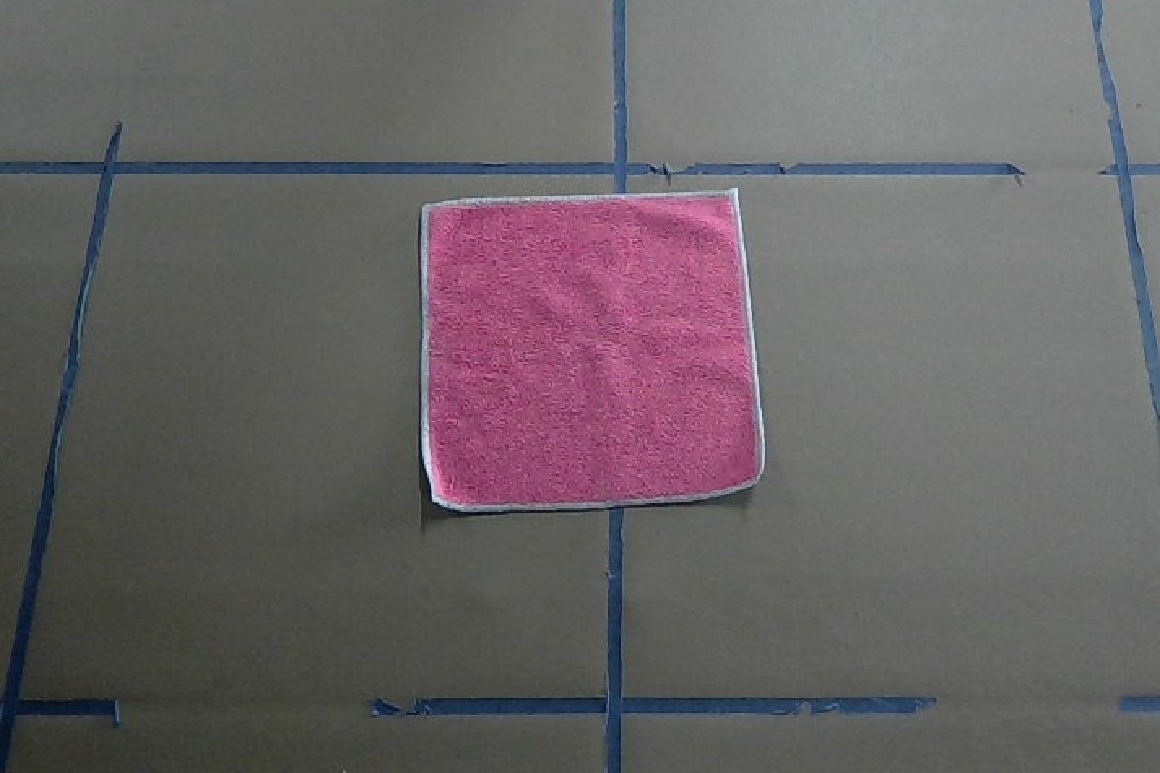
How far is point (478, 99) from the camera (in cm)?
92.1
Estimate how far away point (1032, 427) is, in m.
0.826
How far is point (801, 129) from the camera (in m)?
0.909
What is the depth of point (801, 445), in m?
0.820
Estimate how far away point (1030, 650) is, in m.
0.770
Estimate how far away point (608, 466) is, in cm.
80.7
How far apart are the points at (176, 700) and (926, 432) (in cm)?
54.7
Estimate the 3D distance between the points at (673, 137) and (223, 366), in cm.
38.5
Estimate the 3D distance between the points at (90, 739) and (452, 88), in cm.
53.7
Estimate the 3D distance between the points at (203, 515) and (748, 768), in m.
0.411
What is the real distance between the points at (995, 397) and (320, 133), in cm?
55.6
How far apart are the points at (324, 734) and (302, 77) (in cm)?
50.8
